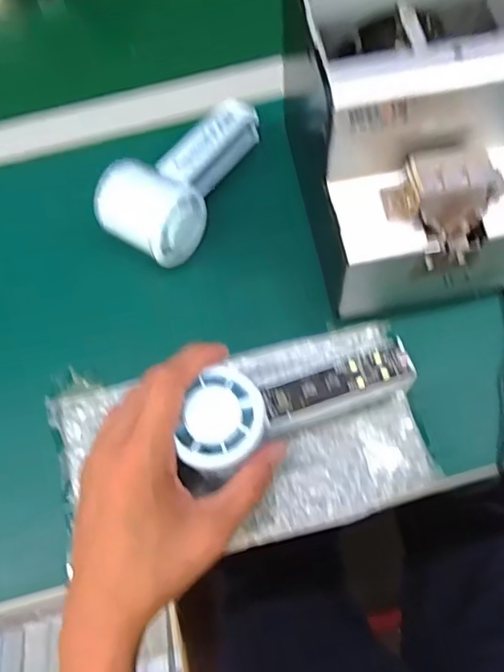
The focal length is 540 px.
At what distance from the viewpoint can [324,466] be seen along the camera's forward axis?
0.333 metres

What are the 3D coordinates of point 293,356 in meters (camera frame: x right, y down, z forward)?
(0.029, 0.015, 0.371)

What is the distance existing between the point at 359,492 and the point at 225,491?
0.295ft

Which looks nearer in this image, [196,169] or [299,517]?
[299,517]

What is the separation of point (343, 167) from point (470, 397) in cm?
21.5

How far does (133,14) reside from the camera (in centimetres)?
130.7

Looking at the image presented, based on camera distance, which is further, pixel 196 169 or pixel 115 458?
pixel 196 169

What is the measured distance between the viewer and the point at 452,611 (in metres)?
0.522

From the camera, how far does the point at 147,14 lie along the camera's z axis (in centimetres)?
131.4

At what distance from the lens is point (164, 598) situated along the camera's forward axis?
275mm

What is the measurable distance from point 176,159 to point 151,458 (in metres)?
0.236

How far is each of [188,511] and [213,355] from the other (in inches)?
3.39

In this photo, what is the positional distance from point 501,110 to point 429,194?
7.9 cm

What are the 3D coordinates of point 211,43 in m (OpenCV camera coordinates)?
(-0.101, -0.730, 1.377)

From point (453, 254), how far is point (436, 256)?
0.034 ft

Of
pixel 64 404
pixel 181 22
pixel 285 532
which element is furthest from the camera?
pixel 181 22

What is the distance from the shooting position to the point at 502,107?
12.68 inches

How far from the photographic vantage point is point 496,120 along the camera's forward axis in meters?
0.327

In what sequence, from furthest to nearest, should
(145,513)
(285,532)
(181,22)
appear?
(181,22) > (285,532) > (145,513)

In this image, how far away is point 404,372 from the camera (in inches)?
12.74

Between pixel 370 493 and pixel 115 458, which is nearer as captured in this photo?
pixel 115 458

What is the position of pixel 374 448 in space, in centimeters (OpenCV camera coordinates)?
(7.8, 7.2, 34.0)

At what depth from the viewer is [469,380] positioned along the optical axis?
420mm
